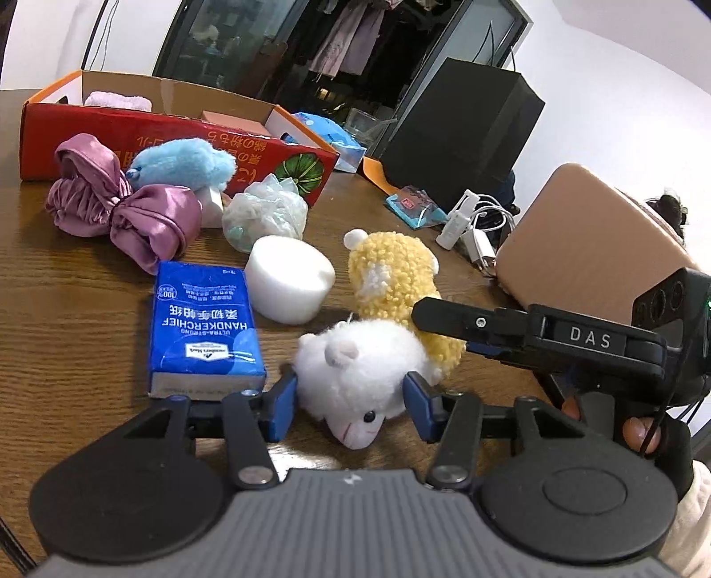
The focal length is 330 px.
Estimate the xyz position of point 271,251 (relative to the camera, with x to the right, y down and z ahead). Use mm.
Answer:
(-53, -31, 209)

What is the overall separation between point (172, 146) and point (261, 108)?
12.84 inches

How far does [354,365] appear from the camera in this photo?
14.5cm

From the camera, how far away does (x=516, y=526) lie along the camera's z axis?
0.042 m

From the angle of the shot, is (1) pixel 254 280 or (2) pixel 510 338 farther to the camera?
(1) pixel 254 280

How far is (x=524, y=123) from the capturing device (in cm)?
50.1

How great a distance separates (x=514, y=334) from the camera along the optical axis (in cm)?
14.1

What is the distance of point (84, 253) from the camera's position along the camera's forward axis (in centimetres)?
16.3

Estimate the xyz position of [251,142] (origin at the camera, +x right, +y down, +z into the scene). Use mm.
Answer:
(-94, -144, 271)

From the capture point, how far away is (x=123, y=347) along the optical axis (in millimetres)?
138

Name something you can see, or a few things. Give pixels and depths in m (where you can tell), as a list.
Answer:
- crumpled translucent bag (265, 211): 0.231 m
- blue handkerchief tissue pack (205, 325): 0.145 m
- fluffy white plush lamb (358, 378): 0.143 m
- purple satin bonnet (120, 205): 0.168 m
- white foam cylinder (289, 278): 0.196 m
- open red cardboard box (89, 127)

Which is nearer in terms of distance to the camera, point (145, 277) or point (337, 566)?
point (337, 566)

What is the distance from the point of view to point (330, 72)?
2.545 meters

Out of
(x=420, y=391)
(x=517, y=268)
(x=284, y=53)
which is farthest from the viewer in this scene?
(x=284, y=53)

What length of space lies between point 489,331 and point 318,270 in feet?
0.372

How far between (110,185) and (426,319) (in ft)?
0.680

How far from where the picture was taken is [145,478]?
51 mm

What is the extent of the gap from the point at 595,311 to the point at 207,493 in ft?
1.487
